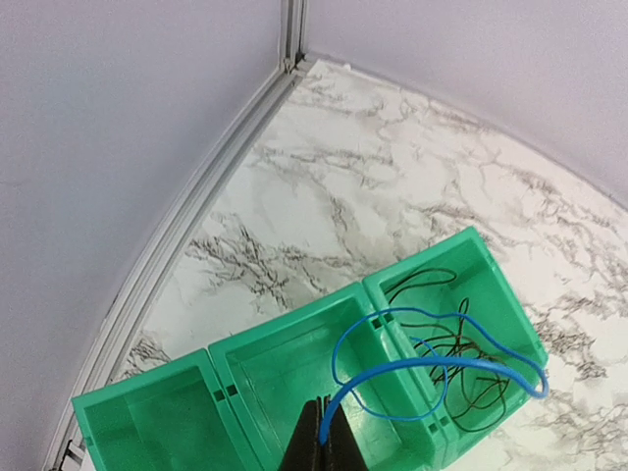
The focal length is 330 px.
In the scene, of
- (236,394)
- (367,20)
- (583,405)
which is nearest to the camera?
(236,394)

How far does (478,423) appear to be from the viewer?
0.779ft

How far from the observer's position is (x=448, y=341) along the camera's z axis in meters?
0.305

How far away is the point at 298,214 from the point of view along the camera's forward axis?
13.90 inches

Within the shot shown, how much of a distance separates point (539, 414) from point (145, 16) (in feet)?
1.814

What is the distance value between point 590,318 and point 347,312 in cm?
35.0

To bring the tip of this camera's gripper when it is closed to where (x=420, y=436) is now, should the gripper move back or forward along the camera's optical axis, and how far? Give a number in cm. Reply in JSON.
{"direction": "forward", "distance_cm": 12.2}

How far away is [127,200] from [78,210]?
67 millimetres

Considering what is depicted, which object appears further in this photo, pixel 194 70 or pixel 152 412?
pixel 194 70

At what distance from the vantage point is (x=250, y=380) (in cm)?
27.3

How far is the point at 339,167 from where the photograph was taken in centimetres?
38.5

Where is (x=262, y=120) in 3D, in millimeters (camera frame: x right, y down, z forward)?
(-78, -165, 426)

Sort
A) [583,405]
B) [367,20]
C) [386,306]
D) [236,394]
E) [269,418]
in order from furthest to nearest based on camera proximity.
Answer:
[367,20]
[583,405]
[269,418]
[386,306]
[236,394]

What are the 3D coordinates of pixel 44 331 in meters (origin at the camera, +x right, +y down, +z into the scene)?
(-0.257, 0.083, 0.228)

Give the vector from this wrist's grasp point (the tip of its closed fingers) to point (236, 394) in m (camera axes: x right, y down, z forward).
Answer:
(-0.056, 0.048, 0.106)

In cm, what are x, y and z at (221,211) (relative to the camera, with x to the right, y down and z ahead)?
(-10.7, -3.3, 34.6)

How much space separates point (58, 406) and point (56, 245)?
0.192 meters

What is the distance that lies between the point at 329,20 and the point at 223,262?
402 mm

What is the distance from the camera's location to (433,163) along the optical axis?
405 mm

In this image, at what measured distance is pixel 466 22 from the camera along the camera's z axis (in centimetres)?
35.8

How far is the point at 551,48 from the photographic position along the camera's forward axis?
32.5cm

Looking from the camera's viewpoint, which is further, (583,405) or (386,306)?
(583,405)

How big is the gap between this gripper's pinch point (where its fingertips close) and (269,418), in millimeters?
203

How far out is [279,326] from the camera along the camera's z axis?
0.224 metres

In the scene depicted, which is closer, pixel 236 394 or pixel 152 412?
pixel 236 394

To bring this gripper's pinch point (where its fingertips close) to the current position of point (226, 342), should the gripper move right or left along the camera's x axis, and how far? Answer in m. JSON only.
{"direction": "left", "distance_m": 0.065}

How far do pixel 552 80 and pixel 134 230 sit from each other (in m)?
0.593
